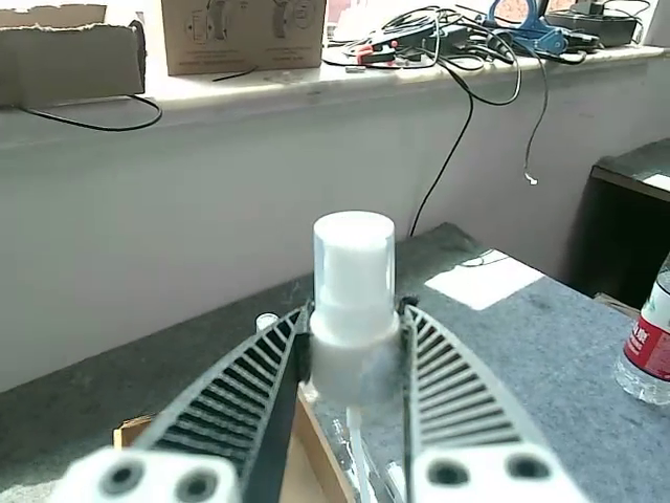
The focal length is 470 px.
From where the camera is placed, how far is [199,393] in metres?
0.098

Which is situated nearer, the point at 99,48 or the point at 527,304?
the point at 99,48

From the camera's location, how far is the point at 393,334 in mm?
123

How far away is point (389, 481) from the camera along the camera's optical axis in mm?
393

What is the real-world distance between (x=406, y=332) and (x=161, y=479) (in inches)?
2.73

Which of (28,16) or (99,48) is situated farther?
(28,16)

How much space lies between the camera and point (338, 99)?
0.519 metres

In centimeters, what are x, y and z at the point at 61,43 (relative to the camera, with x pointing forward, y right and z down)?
(32.0, -18.5, -14.0)

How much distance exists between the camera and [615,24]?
89.5cm

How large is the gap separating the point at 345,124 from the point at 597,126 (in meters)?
0.731

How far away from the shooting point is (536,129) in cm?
88.1

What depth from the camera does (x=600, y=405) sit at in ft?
1.564

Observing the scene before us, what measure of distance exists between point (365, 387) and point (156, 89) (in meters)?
0.376

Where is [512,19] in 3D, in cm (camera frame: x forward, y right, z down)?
(73.4, 27.5, -35.7)

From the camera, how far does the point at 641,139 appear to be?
1231 mm

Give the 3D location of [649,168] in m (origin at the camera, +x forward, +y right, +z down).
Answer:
(1.065, 0.707, -0.185)

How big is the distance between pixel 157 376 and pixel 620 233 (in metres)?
1.223

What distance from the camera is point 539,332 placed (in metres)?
0.569

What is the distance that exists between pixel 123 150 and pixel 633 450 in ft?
1.770

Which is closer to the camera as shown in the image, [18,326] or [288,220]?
[18,326]

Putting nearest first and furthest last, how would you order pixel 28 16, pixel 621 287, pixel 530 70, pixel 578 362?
pixel 28 16
pixel 578 362
pixel 530 70
pixel 621 287

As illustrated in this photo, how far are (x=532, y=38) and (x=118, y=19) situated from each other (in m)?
0.609

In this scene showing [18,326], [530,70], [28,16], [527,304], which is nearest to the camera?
[28,16]
